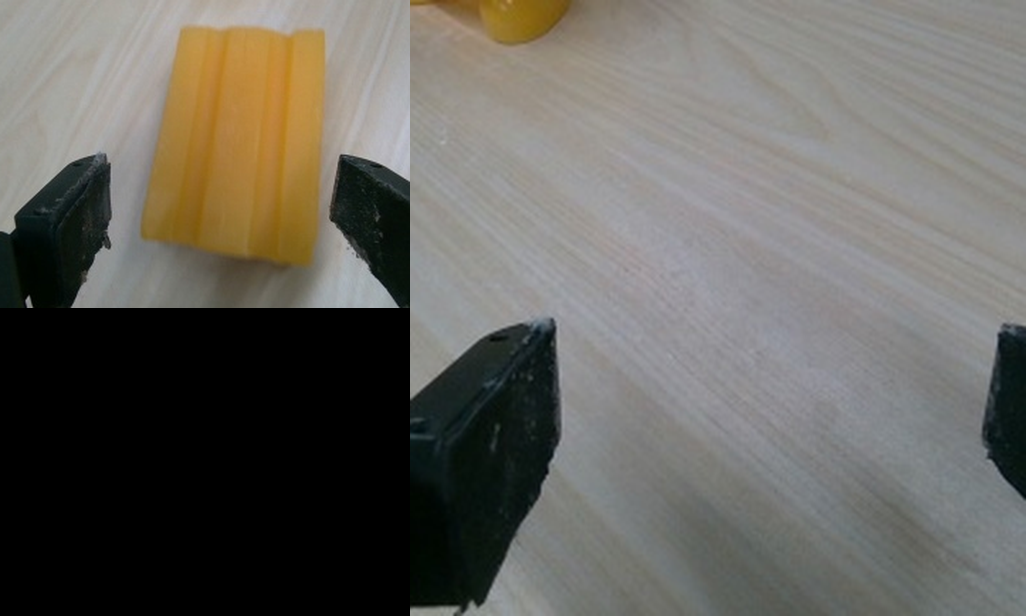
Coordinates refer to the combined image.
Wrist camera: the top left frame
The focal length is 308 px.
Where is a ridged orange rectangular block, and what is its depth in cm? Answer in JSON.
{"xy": [241, 141], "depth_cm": 13.1}
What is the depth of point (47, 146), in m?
0.183
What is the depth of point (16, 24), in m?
0.218
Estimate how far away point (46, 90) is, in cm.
19.6
